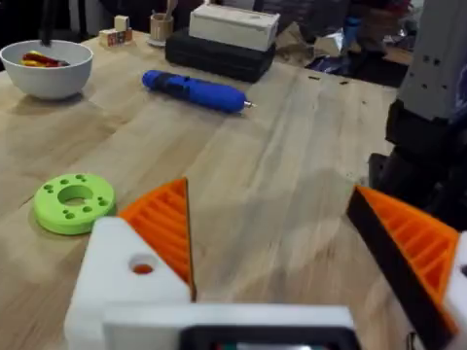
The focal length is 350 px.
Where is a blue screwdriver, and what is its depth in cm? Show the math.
Location: (219, 96)
Opposite edges: (142, 77), (253, 105)
Span in the image = √((253 − 142)² + (105 − 77)²) = 114 px
Real span ≈ 22.0 cm
Distance = focal length × real span ÷ span in the image = 350 × 22.0 ÷ 114 = 67.5 cm
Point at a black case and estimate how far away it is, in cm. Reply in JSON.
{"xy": [235, 62], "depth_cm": 77.6}
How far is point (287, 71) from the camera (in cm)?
88.3
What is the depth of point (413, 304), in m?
0.150
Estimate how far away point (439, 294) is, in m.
0.159
